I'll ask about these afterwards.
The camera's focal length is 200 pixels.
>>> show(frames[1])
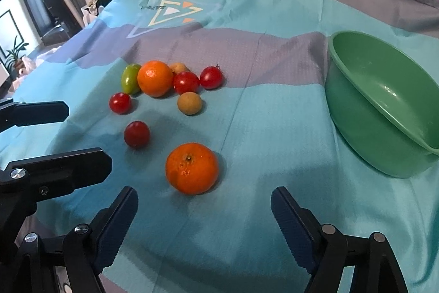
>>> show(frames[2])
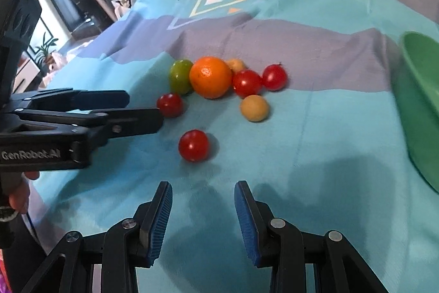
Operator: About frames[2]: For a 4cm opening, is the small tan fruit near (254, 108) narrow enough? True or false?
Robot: true
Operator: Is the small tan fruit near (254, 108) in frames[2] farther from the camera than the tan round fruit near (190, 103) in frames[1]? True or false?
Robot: false
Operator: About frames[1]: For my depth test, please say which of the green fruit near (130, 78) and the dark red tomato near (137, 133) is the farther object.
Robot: green fruit
